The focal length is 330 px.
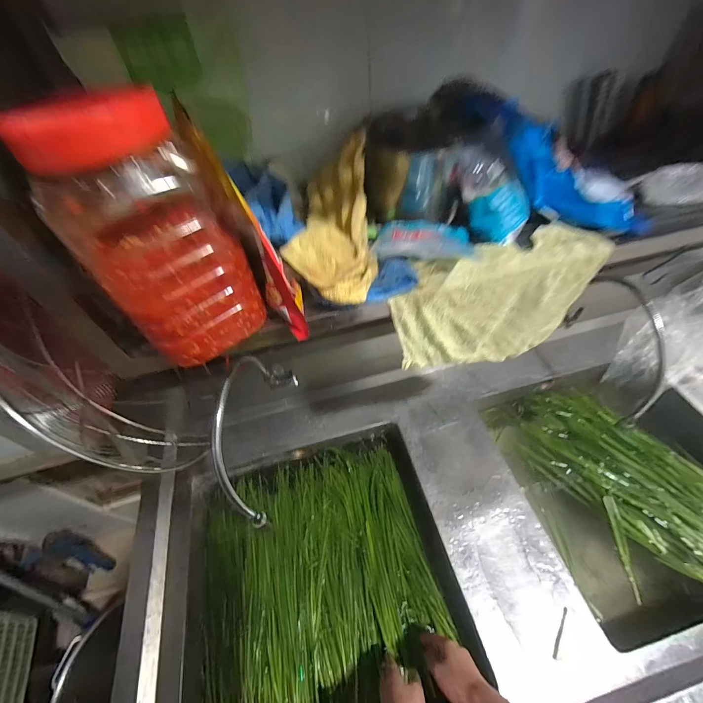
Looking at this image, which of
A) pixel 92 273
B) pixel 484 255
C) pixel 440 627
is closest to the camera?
pixel 92 273

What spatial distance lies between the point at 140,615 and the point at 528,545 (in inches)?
28.67

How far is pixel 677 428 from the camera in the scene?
0.900 meters

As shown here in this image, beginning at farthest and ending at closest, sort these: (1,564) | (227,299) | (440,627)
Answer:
(1,564), (440,627), (227,299)

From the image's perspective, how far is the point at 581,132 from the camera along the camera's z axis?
1.870 ft

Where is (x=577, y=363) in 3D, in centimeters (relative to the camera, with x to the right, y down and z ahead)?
(63.4, 3.3, 92.0)

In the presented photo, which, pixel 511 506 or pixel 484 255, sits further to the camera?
pixel 511 506

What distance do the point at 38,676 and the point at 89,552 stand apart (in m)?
0.341

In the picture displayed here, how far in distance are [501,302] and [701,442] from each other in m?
0.865

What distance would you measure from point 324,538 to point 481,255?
67.6cm

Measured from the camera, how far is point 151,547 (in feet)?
2.161

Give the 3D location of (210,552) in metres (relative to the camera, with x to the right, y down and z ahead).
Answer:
(-0.316, 0.451, 0.737)

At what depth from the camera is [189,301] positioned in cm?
28.9

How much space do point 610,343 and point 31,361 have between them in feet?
4.031

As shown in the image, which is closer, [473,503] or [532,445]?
[473,503]

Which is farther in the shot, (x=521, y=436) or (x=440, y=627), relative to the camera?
(x=521, y=436)

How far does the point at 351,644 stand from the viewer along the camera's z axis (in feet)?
2.070

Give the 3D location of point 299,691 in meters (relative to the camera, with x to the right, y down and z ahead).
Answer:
(-0.094, 0.620, 0.599)

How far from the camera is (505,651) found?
0.545 meters

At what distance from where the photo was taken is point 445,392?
86.5cm

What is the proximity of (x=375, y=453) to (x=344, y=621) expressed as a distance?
34.8cm

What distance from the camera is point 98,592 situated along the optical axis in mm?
1243

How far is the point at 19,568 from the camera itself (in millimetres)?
1022
